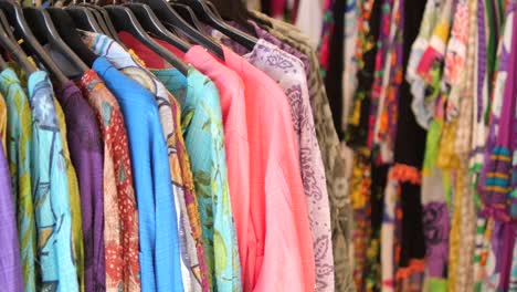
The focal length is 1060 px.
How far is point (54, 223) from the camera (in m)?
1.588
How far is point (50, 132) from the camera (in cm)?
157.9
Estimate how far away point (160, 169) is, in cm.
166.1
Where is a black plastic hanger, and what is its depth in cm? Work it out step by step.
Location: (141, 34)
Edges: (107, 6), (187, 72)
Apparent size = √((187 - 107)² + (72 - 6)²) = 104 px
Real size ≈ 19.0 cm
Depth = focal length · real size / apparent size = 1060 · 19.0 / 104 = 193.7 cm
